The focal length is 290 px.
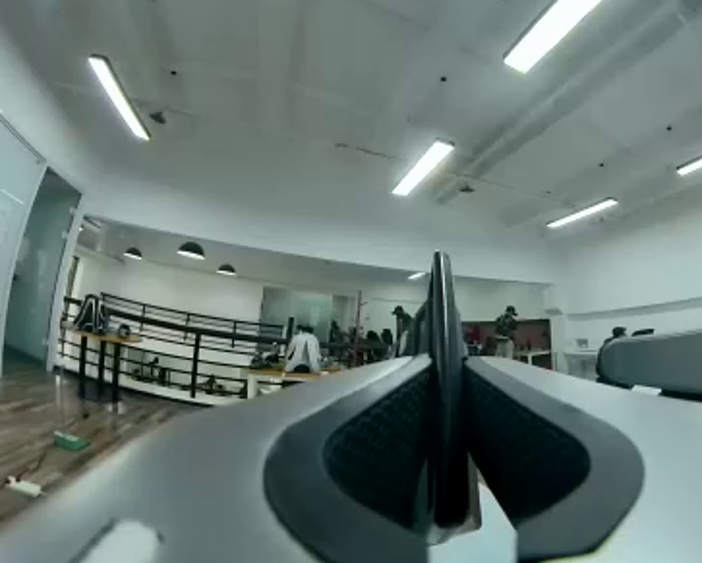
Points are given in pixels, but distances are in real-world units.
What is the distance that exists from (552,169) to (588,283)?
262.1 cm

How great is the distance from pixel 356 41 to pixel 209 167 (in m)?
2.902

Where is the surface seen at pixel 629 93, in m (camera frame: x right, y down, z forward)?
(2.696, -1.822, 1.623)

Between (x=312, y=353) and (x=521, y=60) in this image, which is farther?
(x=312, y=353)

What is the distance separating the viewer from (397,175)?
4.368 meters

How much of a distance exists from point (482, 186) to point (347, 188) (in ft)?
7.195

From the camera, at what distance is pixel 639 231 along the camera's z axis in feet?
10.717

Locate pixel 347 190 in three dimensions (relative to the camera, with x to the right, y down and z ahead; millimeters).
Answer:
(-102, -1415, 4555)

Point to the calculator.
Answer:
(439, 308)

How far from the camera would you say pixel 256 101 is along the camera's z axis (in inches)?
128.45

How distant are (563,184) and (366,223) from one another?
322.8cm

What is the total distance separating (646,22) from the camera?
0.922 meters

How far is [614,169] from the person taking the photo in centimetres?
274.9

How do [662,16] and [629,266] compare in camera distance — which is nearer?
[662,16]

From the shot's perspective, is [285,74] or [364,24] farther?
[285,74]

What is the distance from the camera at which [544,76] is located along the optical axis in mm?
1907

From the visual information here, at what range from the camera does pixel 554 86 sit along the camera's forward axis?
77.23 inches

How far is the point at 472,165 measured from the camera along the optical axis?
3654 millimetres
